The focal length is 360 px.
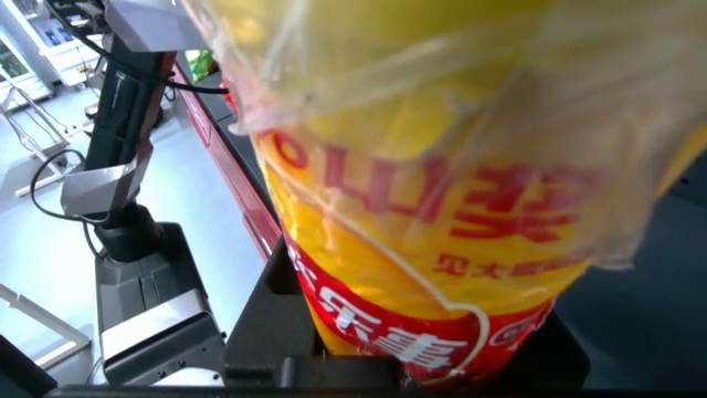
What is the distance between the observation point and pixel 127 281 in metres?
0.54

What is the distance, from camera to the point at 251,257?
63.89 inches

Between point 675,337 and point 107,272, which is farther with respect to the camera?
point 107,272

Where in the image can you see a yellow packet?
[442,166]

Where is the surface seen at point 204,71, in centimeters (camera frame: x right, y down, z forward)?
(-32.1, -27.6, 77.7)

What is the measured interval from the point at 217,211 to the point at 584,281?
1881 millimetres

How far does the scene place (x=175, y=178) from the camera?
7.517 ft

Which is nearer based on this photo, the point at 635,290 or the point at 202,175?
the point at 635,290

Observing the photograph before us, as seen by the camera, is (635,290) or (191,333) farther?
(191,333)

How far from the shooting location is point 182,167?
2.35 metres

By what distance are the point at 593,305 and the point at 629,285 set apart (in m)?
0.03

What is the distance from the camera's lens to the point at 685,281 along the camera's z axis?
0.839 ft

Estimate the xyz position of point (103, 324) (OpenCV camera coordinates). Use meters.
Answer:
(-0.339, 0.170, 0.485)

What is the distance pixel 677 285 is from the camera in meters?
0.25

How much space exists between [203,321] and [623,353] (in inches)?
17.84

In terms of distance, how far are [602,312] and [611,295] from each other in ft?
0.06

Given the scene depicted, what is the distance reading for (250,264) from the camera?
5.226ft

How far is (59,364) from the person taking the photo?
1472mm
